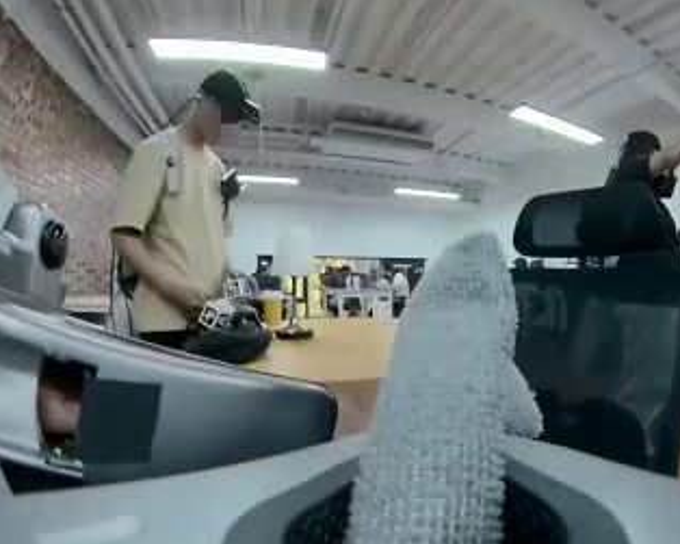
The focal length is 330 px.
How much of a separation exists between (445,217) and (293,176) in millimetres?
2370

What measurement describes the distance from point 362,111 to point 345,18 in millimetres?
1440

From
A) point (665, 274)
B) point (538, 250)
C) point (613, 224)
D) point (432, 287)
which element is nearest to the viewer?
point (432, 287)

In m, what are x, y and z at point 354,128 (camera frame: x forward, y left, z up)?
(3.710, -0.109, 1.679)

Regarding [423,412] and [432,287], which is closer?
[423,412]

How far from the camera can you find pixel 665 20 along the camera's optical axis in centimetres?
129.7

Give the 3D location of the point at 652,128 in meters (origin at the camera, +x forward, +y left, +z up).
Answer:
(2.283, -3.272, 1.622)

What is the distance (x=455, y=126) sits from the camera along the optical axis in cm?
370.1

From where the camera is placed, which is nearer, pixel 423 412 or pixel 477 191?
pixel 423 412

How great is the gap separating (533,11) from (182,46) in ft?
7.36

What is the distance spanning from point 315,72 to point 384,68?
2.129ft

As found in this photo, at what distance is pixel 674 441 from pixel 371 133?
12.974 feet

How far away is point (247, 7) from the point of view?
215.5 cm

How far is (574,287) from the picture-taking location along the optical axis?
564 millimetres

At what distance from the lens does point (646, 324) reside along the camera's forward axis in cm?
42.4

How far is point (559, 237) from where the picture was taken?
25.34 inches

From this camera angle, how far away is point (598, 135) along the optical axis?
2.40m

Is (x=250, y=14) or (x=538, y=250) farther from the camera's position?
(x=250, y=14)

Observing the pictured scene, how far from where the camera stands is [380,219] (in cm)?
510.3

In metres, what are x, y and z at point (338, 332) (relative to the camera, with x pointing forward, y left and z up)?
(1.189, 0.008, -0.218)

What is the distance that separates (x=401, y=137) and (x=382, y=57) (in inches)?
49.76

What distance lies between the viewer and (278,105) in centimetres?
357.9

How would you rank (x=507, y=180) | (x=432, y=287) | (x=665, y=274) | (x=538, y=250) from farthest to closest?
(x=507, y=180)
(x=538, y=250)
(x=665, y=274)
(x=432, y=287)
